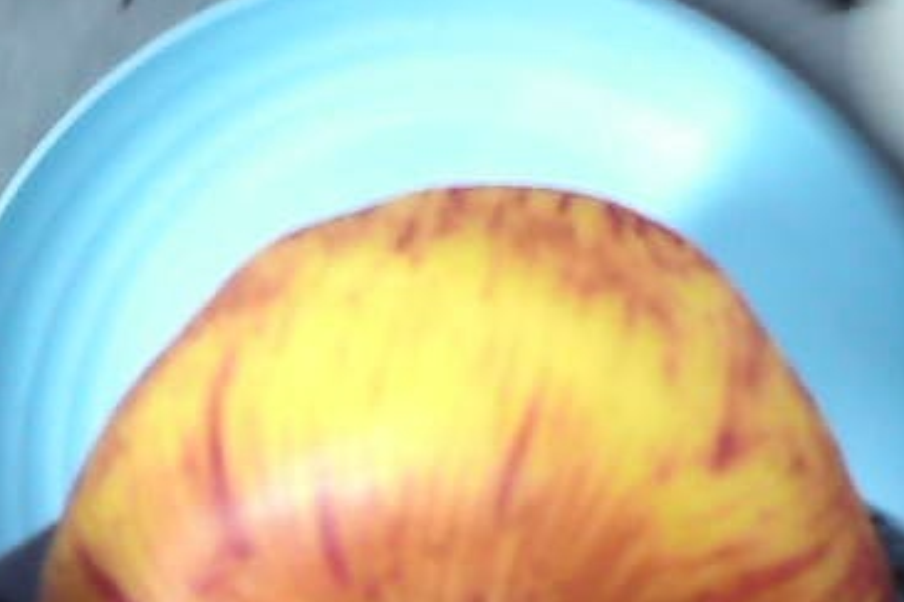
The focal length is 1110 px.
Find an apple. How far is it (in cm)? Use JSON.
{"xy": [469, 543], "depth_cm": 7.5}
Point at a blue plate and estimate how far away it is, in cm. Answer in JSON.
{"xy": [454, 122], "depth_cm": 23.4}
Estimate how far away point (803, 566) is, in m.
0.080
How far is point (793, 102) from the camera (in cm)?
21.0
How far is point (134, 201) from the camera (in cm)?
23.4
